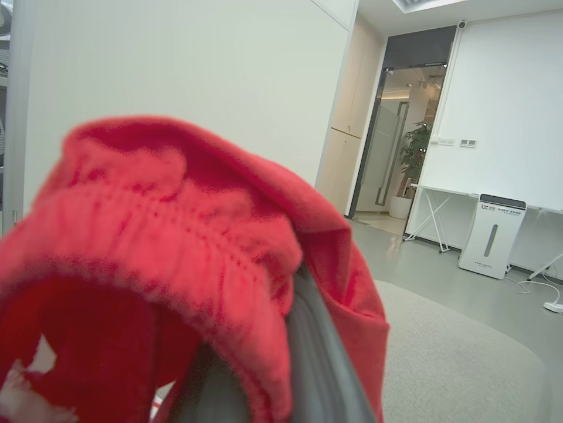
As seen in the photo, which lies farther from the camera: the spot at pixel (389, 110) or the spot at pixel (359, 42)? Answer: spot at pixel (389, 110)
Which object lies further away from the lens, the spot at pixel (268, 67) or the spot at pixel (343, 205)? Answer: spot at pixel (343, 205)
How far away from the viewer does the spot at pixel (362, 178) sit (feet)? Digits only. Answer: 13.8
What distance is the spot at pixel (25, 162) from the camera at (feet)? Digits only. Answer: 1.8
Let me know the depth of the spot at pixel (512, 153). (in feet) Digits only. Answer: 9.6
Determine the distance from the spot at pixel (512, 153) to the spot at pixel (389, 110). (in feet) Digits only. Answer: 5.6
